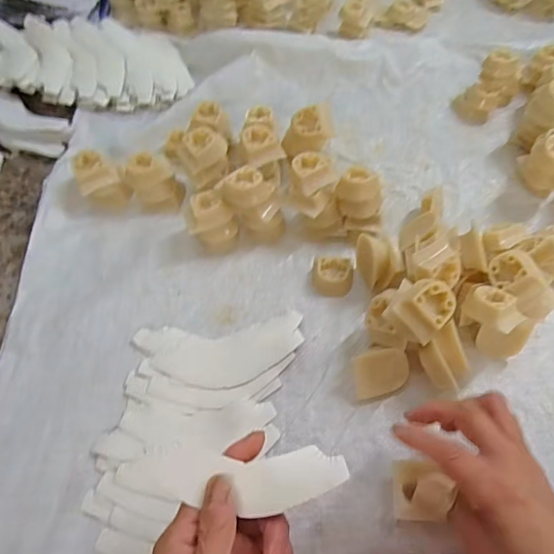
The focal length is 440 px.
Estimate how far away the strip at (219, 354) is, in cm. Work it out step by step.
Opposite edges: (133, 342), (302, 320)
True size ≈ 14.5 cm
Size in the image = √((302 − 133)² + (342 − 320)²) = 170 px
Distance from the camera = focal length × true size ÷ size in the image = 440 × 14.5 ÷ 170 = 37.5 cm
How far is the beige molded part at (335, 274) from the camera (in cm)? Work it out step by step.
Opposite edges: (310, 276), (353, 276)
True size ≈ 4.1 cm
Size in the image = 353 − 310 = 43 px
Distance from the camera = focal length × true size ÷ size in the image = 440 × 4.1 ÷ 43 = 42.0 cm
